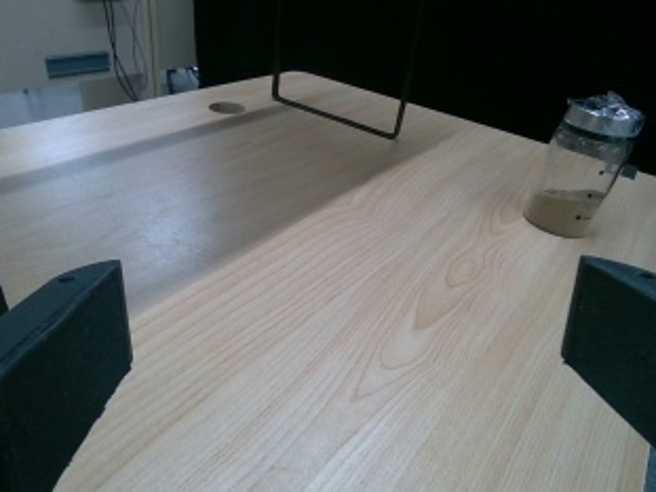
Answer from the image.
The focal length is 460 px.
the point at (32, 66) minus the jar at (581, 165) depth ... 981 millimetres.
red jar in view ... No.
